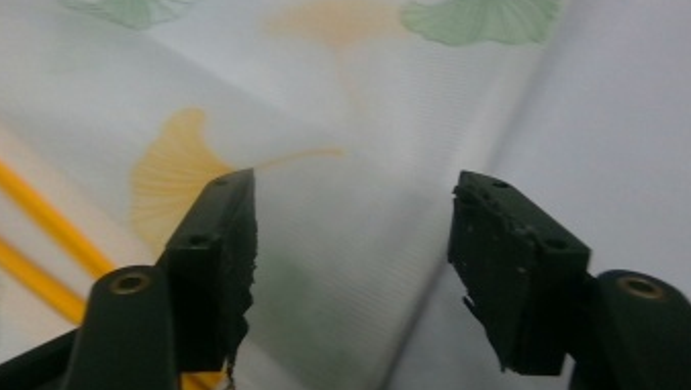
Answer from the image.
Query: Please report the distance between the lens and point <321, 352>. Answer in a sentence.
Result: Point <321, 352> appears at a camera distance of 96 millimeters.
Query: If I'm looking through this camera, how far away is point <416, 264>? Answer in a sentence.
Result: Looking through the camera, point <416, 264> is about 121 millimeters away.
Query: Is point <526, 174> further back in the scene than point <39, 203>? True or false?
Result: True
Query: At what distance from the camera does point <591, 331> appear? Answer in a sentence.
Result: Point <591, 331> appears at a camera distance of 68 millimeters.
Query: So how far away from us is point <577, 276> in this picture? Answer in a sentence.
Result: Point <577, 276> sits 73 millimeters from the camera.
